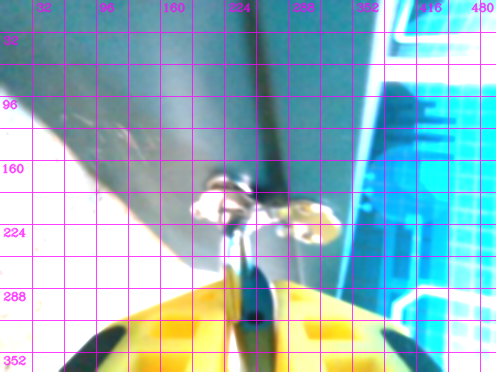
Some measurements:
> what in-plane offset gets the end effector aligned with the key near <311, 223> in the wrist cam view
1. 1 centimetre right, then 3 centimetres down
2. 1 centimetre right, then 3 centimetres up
2.
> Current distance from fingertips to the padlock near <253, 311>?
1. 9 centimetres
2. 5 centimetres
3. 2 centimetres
3.
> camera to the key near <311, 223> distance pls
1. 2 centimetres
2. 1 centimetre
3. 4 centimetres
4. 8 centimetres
4.
